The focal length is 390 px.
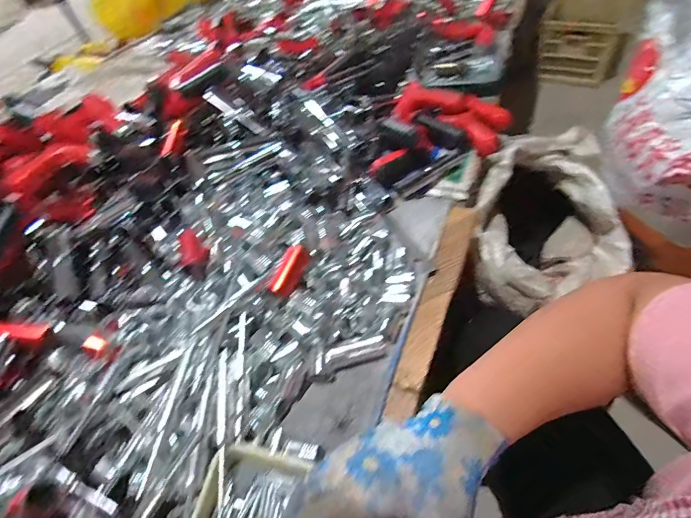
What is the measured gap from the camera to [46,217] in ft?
1.913

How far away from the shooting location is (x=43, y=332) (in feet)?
1.715

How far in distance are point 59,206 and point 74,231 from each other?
0.140 feet

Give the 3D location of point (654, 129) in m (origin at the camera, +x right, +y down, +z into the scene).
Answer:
(0.436, -0.183, 0.536)

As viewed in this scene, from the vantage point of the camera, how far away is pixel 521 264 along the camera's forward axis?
61.0 cm

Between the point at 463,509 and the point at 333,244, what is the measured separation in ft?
1.229

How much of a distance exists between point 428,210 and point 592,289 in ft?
0.971

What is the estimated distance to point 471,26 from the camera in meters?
0.955

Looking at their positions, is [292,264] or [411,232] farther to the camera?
[411,232]

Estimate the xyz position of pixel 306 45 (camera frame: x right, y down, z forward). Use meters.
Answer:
(-0.089, -0.494, 0.902)

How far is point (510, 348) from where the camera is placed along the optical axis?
342 mm

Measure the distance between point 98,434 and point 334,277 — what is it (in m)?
0.310

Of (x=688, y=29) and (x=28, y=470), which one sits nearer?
(x=28, y=470)

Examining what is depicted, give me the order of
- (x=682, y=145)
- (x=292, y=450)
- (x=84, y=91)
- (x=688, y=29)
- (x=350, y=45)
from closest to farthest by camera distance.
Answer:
(x=292, y=450), (x=682, y=145), (x=688, y=29), (x=350, y=45), (x=84, y=91)

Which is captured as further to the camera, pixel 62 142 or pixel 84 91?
pixel 84 91

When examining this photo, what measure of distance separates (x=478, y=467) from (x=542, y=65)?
7.177 feet

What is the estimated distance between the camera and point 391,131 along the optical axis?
676 millimetres

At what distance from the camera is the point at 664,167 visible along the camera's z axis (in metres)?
0.483

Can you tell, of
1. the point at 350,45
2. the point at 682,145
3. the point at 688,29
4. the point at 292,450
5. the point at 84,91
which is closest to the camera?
the point at 292,450

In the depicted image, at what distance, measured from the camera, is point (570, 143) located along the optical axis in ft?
2.478

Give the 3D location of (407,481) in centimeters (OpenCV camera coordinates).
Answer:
(3.6, 12.9, 22.4)

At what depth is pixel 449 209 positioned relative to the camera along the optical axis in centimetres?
60.0

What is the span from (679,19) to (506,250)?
442mm
